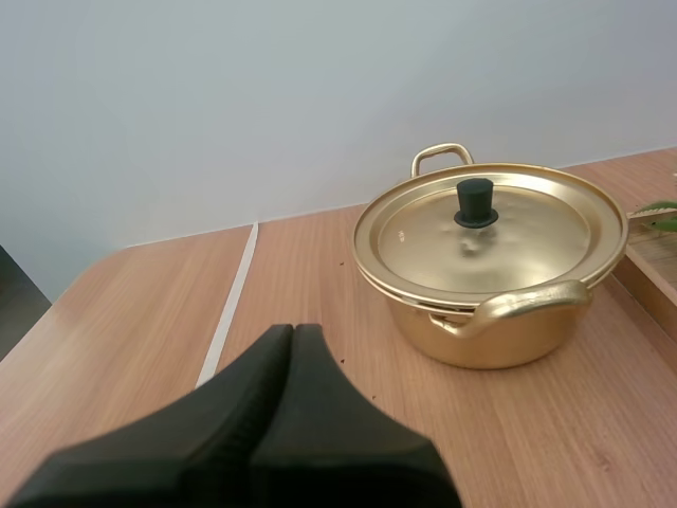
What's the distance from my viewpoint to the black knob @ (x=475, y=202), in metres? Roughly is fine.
0.26m.
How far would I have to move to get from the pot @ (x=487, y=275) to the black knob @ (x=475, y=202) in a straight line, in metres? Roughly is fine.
0.05m.
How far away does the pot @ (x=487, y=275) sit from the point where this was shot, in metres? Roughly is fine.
0.23m.
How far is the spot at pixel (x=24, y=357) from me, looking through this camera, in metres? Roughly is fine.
0.38m.
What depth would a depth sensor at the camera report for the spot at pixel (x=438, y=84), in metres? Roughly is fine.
0.42m.
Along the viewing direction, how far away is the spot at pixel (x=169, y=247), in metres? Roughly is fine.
0.50m.
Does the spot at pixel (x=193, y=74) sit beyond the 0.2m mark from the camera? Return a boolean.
True
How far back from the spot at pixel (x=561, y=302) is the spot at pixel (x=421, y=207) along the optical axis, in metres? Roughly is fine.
0.13m.
